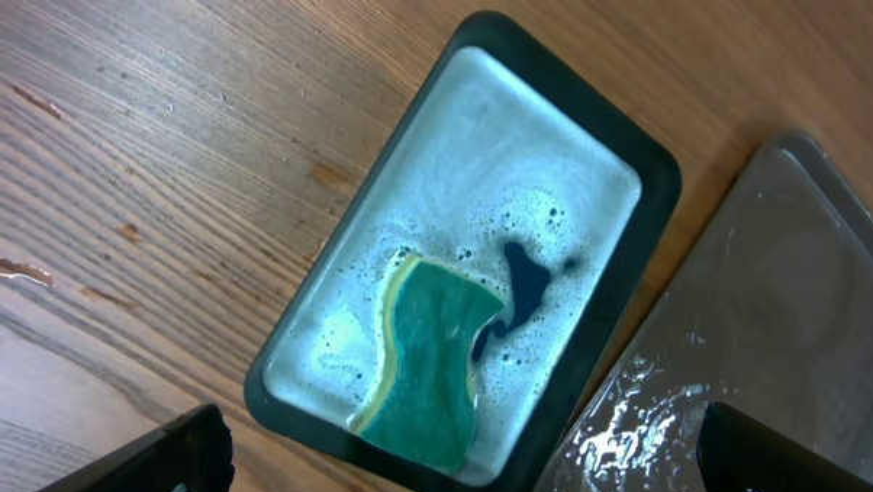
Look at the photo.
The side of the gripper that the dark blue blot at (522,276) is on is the right.
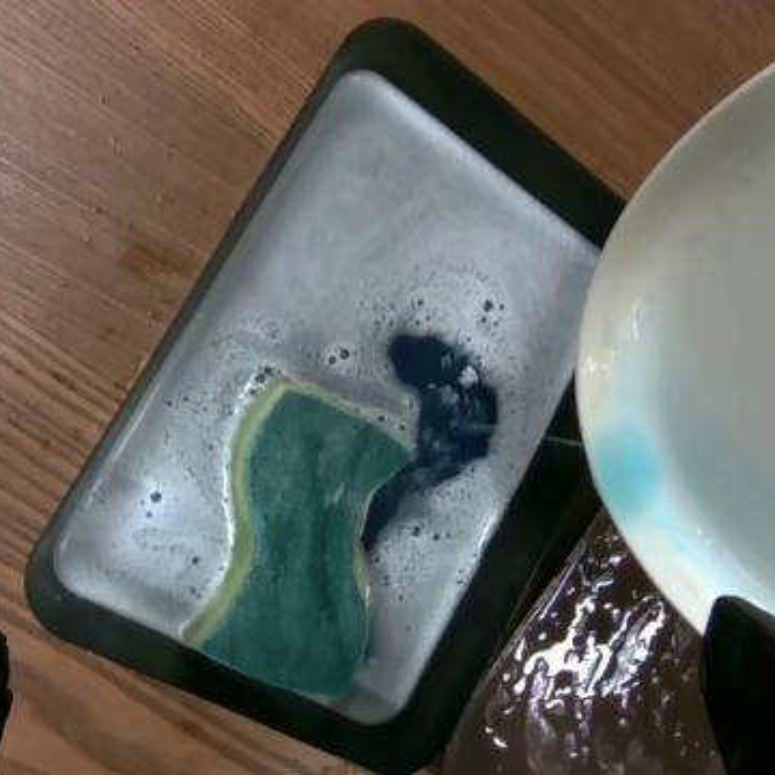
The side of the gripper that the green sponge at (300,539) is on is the left.
